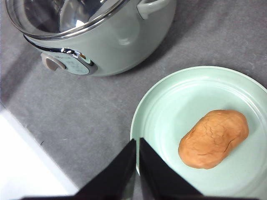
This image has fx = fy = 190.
1. Quick question, how long is the potato at (213, 139)?
Options: 2 centimeters | 5 centimeters | 9 centimeters | 3 centimeters
9 centimeters
2. What is the distance between the camera and the plate at (167, 108)?
Options: 30 centimeters | 141 centimeters | 65 centimeters | 14 centimeters
30 centimeters
